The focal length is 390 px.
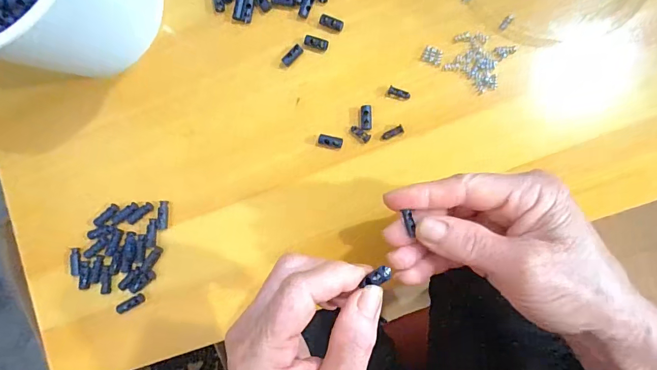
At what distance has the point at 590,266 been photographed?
0.622 feet

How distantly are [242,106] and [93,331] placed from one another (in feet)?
0.747

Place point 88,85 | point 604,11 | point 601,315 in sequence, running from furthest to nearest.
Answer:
1. point 88,85
2. point 604,11
3. point 601,315

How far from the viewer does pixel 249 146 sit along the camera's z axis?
32.3 centimetres

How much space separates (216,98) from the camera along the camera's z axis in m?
0.328

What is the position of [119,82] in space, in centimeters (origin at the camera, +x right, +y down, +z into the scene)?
(-17.9, -8.8, 33.7)

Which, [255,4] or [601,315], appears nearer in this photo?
[601,315]

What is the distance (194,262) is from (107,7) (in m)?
0.211

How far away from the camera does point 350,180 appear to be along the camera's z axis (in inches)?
11.87

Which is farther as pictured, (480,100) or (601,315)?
(480,100)

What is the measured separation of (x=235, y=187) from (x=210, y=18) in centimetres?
14.3

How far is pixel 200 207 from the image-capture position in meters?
0.325

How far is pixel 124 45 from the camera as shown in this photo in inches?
13.28

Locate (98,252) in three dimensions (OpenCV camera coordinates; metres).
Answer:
(-0.194, 0.057, 0.331)

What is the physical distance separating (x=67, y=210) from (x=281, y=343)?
0.895ft

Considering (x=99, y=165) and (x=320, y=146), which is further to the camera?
(x=99, y=165)

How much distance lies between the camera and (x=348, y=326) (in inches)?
7.70

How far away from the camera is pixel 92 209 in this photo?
13.43 inches

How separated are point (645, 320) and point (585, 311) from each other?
0.034 meters

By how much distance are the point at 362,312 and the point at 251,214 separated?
148 mm

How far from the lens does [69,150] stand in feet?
1.129

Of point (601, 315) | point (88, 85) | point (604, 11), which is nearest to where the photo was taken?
point (601, 315)

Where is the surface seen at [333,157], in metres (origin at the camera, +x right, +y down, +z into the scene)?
(0.004, -0.021, 0.305)
